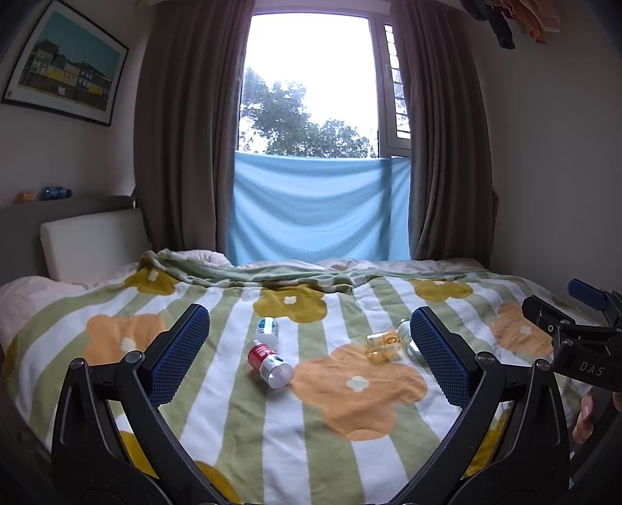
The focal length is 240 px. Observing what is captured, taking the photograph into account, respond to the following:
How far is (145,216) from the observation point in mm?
1029

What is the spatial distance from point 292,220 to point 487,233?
1.105m

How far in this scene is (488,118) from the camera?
37.06 inches

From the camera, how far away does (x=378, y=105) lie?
1238 mm

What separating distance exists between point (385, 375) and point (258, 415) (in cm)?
26.7

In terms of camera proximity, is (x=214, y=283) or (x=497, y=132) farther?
(x=497, y=132)

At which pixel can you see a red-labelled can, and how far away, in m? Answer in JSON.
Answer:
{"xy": [271, 363], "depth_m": 0.410}

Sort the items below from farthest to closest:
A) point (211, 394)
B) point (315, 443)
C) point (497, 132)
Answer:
point (497, 132), point (211, 394), point (315, 443)

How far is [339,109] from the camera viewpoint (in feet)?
4.166

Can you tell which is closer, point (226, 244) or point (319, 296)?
point (319, 296)

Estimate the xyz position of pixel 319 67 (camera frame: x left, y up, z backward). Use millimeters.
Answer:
(-53, 1095, -1214)

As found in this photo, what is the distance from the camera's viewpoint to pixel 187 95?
965mm

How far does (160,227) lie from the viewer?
3.463 ft

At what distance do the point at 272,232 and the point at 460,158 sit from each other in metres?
1.120

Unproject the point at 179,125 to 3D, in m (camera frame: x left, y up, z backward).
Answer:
(0.684, 0.603, -1.003)

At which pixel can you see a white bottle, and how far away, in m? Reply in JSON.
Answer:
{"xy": [268, 329], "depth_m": 0.533}

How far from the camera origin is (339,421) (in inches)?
12.58

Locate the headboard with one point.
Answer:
(22, 232)

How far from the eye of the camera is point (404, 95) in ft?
3.710

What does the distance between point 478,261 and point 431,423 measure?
3.796 ft
